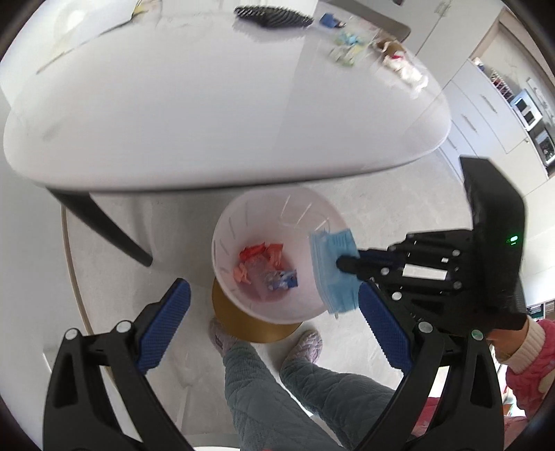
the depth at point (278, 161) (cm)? 14.5
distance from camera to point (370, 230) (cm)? 103.7
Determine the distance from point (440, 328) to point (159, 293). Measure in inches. 35.5
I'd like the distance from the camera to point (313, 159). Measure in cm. 15.1
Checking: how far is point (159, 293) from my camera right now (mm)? 757
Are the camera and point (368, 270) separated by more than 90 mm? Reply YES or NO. YES
